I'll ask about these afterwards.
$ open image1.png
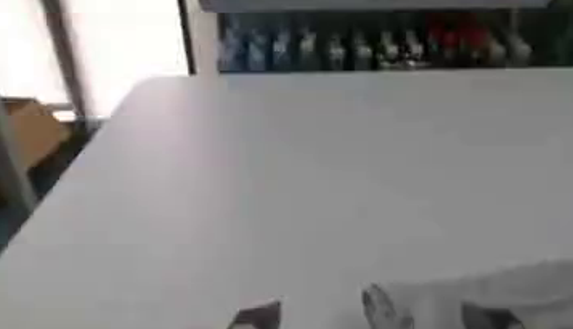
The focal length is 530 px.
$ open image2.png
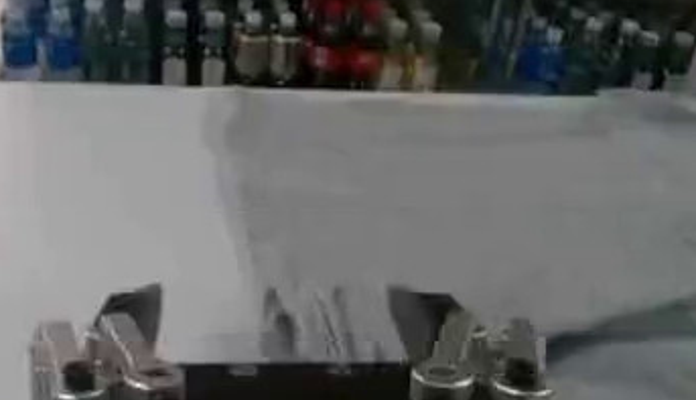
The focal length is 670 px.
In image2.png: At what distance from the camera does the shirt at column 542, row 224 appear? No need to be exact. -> 412 millimetres.
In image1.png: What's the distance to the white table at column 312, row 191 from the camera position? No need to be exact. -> 426 millimetres.
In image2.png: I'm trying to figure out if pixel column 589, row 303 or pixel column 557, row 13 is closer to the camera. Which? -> Pixel column 589, row 303.
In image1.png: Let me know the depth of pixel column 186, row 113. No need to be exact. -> 574 millimetres.
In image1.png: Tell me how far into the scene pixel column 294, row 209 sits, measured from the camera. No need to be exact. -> 405 millimetres.
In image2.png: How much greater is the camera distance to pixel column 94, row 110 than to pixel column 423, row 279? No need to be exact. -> 81 millimetres.
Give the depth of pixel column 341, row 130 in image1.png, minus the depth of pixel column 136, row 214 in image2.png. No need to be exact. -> 169 millimetres.
